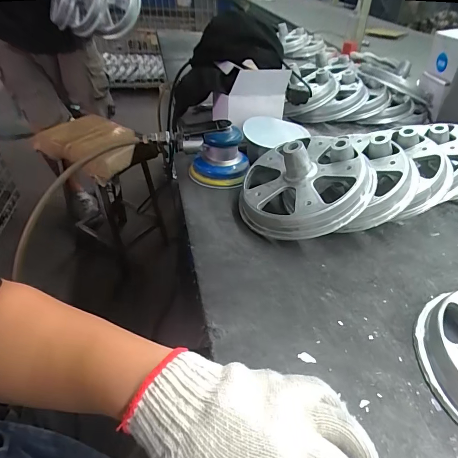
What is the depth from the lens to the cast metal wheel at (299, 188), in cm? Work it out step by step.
Edges: (241, 187), (376, 187)
Actual size across the line of sight ≈ 20.0 cm
Size in the image = 376 - 241 = 135 px
Focal length ≈ 340 px
Depth = focal length · actual size / size in the image = 340 · 20.0 / 135 = 50.4 cm
